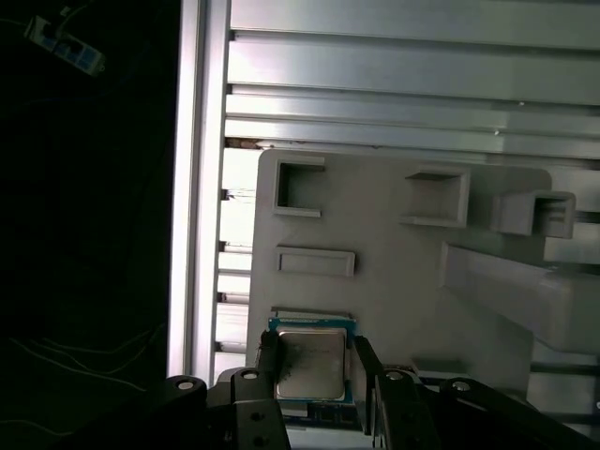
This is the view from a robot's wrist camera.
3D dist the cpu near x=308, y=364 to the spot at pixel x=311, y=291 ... 12 cm
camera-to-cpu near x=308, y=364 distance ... 16 cm
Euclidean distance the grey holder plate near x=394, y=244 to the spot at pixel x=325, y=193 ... 6 cm
